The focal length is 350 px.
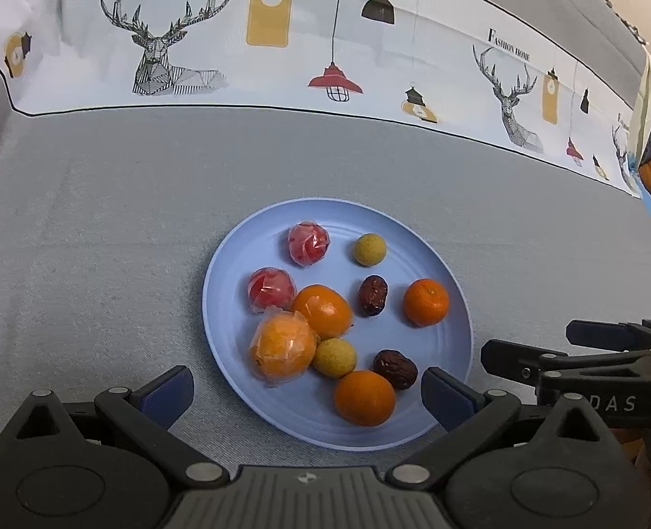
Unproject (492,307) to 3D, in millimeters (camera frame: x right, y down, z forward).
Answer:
(160, 39, 308)

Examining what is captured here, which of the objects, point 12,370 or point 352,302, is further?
point 352,302

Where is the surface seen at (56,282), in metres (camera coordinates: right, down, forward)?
(-0.197, 0.010, 0.203)

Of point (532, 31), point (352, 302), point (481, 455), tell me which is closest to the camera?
point (481, 455)

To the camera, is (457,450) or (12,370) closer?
(457,450)

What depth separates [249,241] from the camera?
0.844 feet

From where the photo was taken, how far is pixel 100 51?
1.148 ft

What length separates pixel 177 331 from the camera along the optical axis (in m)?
0.21

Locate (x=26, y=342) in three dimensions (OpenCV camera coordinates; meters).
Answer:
(-0.203, 0.050, 0.170)

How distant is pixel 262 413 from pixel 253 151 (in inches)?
10.25

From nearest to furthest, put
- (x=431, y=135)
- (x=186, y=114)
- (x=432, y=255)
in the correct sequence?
(x=432, y=255), (x=186, y=114), (x=431, y=135)

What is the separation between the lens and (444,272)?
0.28 metres

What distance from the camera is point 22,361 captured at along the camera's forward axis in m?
0.16

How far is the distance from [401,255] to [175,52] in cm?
39.7

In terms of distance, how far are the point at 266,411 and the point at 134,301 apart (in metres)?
0.12

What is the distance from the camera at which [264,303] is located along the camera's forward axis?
22.7cm

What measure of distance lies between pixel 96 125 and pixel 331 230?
0.944ft

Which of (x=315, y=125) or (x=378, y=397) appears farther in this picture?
(x=315, y=125)

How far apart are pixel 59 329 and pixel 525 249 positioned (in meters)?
0.47

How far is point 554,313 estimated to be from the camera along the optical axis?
1.087 feet

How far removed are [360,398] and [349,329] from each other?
0.211 feet

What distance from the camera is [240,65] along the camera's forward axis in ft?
1.36

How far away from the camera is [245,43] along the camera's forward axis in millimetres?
411
